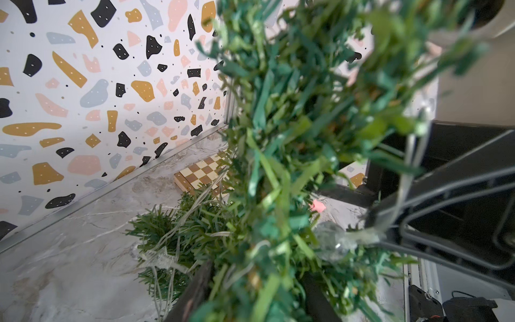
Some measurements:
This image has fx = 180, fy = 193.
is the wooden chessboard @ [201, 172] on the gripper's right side no
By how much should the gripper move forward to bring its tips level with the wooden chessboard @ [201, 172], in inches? 15.1 inches
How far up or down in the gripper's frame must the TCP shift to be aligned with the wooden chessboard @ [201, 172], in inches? down 6.0 inches
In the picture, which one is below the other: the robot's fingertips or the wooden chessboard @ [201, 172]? the robot's fingertips
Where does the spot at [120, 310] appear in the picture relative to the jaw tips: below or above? below
